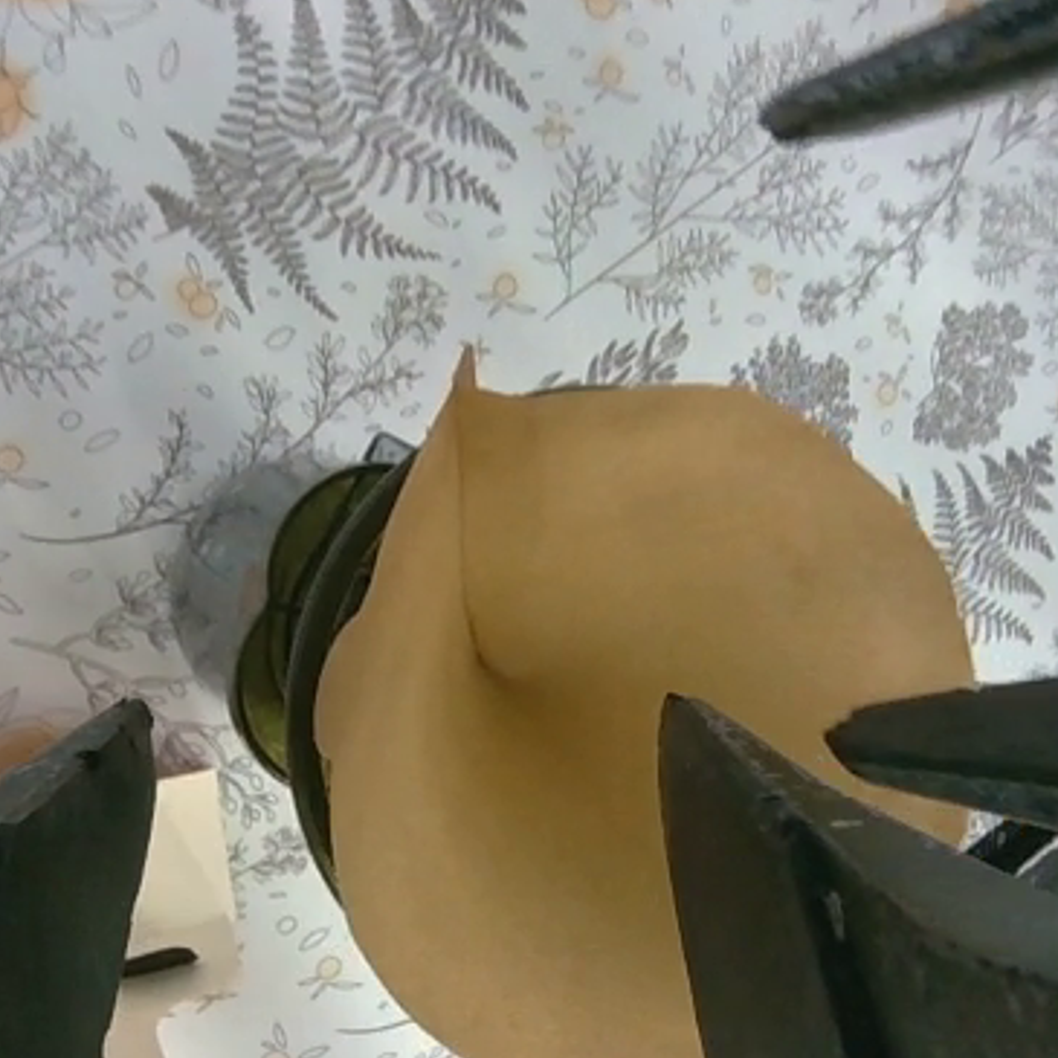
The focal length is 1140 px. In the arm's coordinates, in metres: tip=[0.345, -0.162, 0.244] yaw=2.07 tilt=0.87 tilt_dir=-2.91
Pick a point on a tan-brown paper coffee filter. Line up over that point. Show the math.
Tan-brown paper coffee filter: pixel (595, 549)
Going straight down, the gripper lands at: (390, 723)
Error right in the picture ≈ 0.039 m
Error up in the picture ≈ 0.024 m
Picture right, in the arm's axes = (cos(yaw), sin(yaw)) = (cos(2.07), sin(2.07)) = (-0.479, 0.878)
Picture up, in the arm's axes = (-sin(yaw), cos(yaw)) = (-0.878, -0.479)
Move = error right × picture right + error up × picture up = 0.039 × (-0.479, 0.878) + 0.024 × (-0.878, -0.479) = (-0.040, 0.023) m
Goal = tip + move = (0.345, -0.162) + (-0.040, 0.023) = (0.305, -0.139) m
Length of the move = √((-0.040)² + 0.023²) = 0.046 m
Lined up already (within 0.02 m)? 0.046 ≥ 0.02, so no
